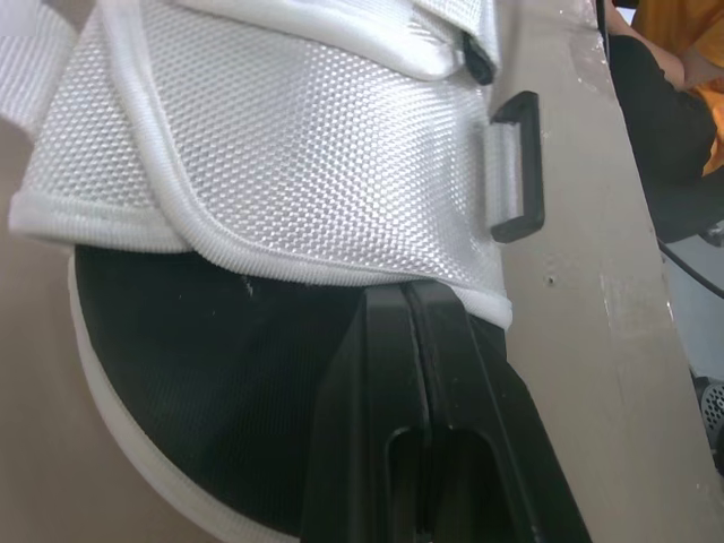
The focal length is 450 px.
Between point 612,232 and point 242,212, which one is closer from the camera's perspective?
point 242,212

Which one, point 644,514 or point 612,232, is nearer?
point 644,514

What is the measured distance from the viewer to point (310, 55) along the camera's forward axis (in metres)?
0.086

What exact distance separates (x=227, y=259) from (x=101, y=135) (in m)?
0.032

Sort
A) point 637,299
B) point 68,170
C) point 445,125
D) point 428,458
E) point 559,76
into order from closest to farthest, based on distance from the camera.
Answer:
point 428,458 → point 68,170 → point 445,125 → point 637,299 → point 559,76

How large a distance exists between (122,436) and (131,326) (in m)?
0.020

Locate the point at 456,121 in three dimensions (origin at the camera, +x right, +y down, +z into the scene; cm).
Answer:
(2.3, -3.7, 11.1)

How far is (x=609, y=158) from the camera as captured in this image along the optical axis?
21.6cm

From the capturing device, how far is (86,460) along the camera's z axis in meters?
0.092

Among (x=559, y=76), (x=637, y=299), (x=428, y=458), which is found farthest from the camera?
(x=559, y=76)

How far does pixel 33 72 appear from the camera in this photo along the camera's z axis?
0.087 metres

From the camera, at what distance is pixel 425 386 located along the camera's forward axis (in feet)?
0.196

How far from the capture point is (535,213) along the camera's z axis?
0.334ft

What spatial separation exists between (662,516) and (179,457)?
0.124 m

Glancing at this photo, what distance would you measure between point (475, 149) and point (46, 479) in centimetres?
12.1

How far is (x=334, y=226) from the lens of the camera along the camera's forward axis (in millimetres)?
85

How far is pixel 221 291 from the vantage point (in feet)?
0.280

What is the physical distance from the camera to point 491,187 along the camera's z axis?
10.9 centimetres

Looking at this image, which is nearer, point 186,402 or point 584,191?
point 186,402

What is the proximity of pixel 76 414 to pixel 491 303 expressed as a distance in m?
0.095

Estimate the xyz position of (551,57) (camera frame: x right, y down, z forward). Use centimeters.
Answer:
(10.9, -12.4, 25.6)

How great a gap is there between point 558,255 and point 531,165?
0.239 feet

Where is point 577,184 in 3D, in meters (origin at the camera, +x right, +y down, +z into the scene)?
(0.095, -0.038, 0.197)
